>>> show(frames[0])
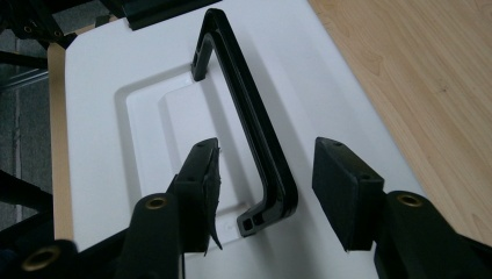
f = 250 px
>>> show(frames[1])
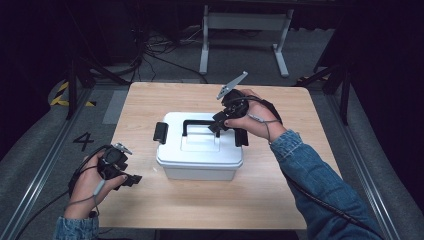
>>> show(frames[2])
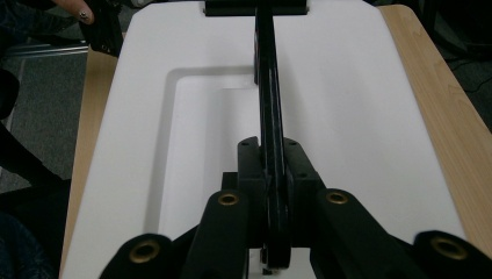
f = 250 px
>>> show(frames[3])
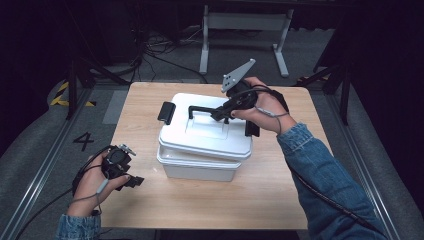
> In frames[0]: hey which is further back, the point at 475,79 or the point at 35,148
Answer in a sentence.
Of the pair the point at 475,79 and the point at 35,148, the one farther out is the point at 35,148.
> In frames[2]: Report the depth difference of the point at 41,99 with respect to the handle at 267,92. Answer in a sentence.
The range offset of the point at 41,99 beyond the handle at 267,92 is 0.979 meters.
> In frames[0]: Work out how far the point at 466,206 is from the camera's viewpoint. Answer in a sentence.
In camera coordinates, the point at 466,206 has a depth of 0.242 meters.
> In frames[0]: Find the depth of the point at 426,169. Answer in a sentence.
The point at 426,169 lies at roughly 0.259 meters from the camera.
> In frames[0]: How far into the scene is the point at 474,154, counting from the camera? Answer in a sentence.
The camera is separated from the point at 474,154 by 0.259 meters.
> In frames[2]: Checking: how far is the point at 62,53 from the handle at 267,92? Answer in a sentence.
The distance from the point at 62,53 to the handle at 267,92 is 1.437 meters.
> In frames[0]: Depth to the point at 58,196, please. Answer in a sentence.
The distance from the camera to the point at 58,196 is 0.301 meters.
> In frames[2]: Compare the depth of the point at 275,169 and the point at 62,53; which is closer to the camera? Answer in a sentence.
Depth-wise, of the point at 275,169 and the point at 62,53, the nearer is the point at 275,169.
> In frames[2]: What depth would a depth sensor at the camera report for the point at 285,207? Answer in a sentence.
The z-distance from the camera to the point at 285,207 is 0.081 meters.
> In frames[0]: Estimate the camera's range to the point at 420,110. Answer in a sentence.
The depth of the point at 420,110 is 0.283 meters.
